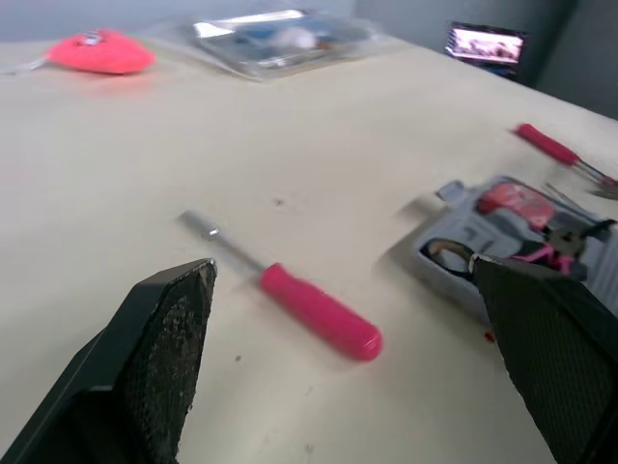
| estimated 3D distance, the point at (584, 433) to the screwdriver at (318, 322) | 16.8 cm |
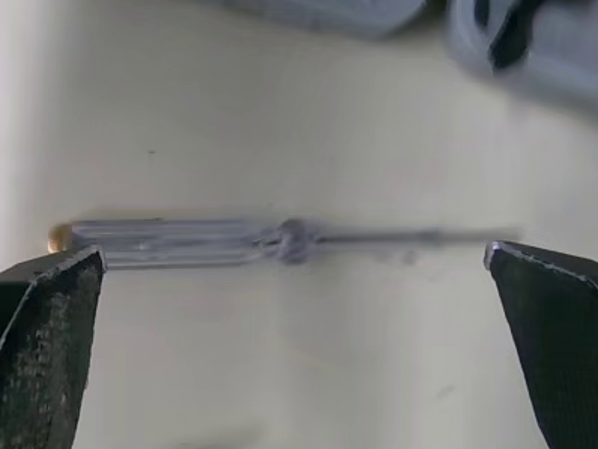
| estimated 3D distance, the point at (400, 302) to the point at (302, 206) | 4.1 cm |
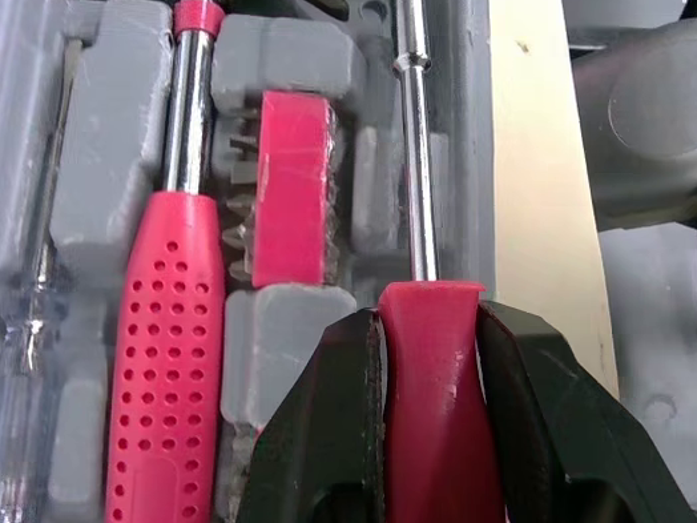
| estimated 3D distance, the screwdriver at (414, 152) to the point at (241, 149) | 4.2 cm |
